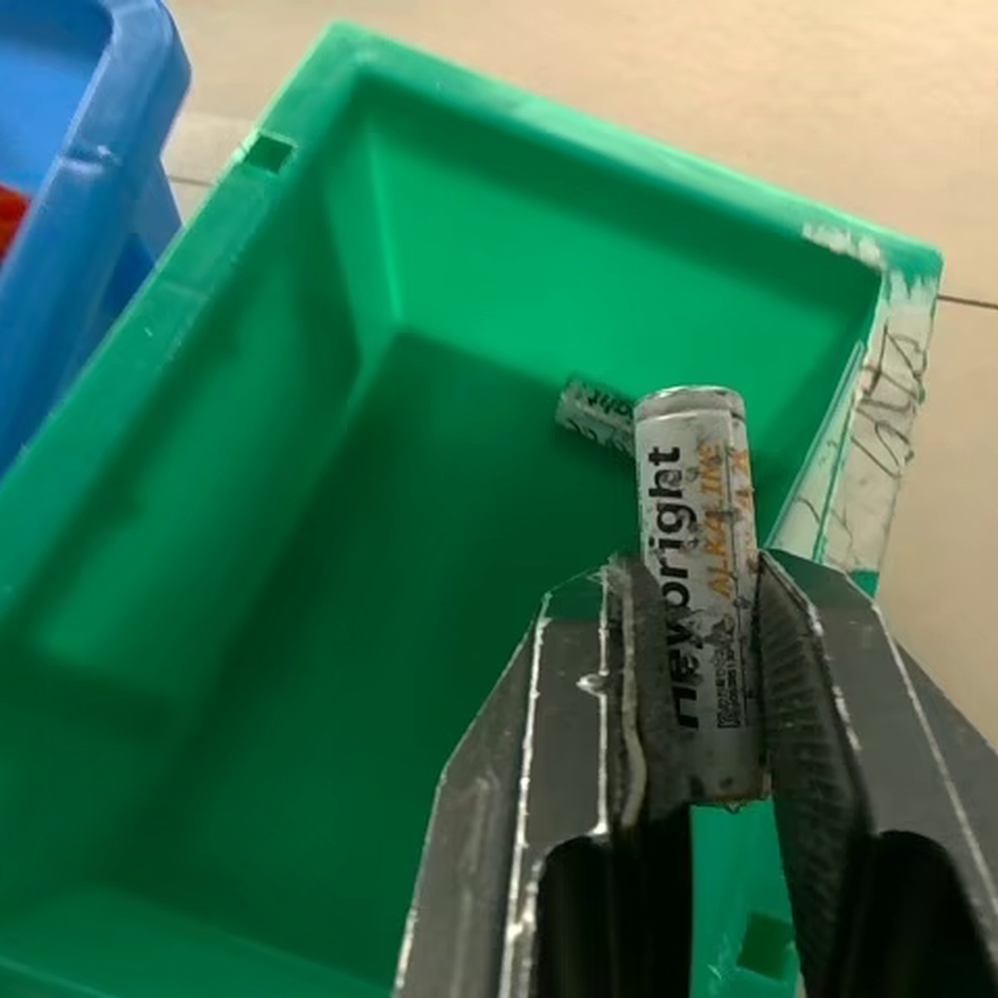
(1) If air were blown at the silver-grey battery @ (693, 462) from the outside inward toward the photo's middle, which way would the silver-grey battery @ (693, 462) be pushed, right or left?
A) right B) left
Solution: B) left
(2) If this image were projected onto a see-through screen, is the green bin @ (250, 583) on the left or right for viewers on the projector's side?
A) right B) left
Solution: B) left
